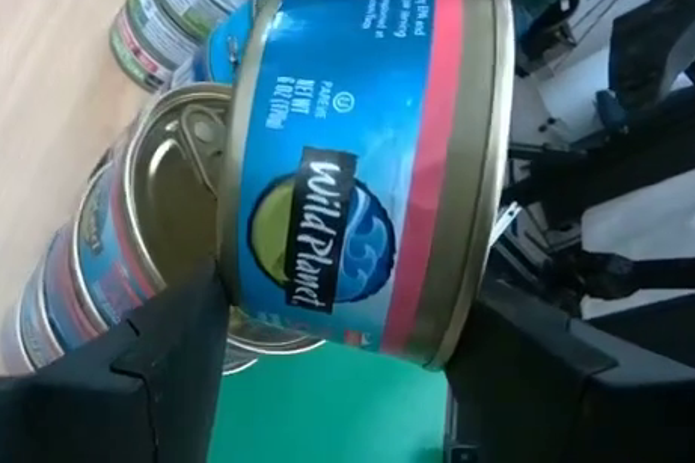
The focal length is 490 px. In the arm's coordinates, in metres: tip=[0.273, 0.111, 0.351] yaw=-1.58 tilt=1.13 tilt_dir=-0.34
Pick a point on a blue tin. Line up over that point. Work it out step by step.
Blue tin: at (361, 168)
Where the gripper would land: (239, 338)
Gap right in the image ≈ -0.020 m (as if seen from straight overhead; perspective puts the point's pixel right of the landing spot)
Gap up in the image ≈ -0.001 m
Image right, in the arm's axes = (cos(yaw), sin(yaw)) = (cos(-1.58), sin(-1.58)) = (-0.009, -1.000)
Image up, in the arm's axes = (-sin(yaw), cos(yaw)) = (1.000, -0.009)
Move = gap right × image right + gap up × image up = -0.020 × (-0.009, -1.000) + (-0.001) × (1.000, -0.009) = (-0.001, 0.020) m
New position = tip + move = (0.273, 0.111) + (-0.001, 0.020) = (0.272, 0.131) m
Distance to move = √((-0.001)² + 0.020²) = 0.02002 m
Already lined up (within 0.02 m)? 0.02002 ≥ 0.02, so no
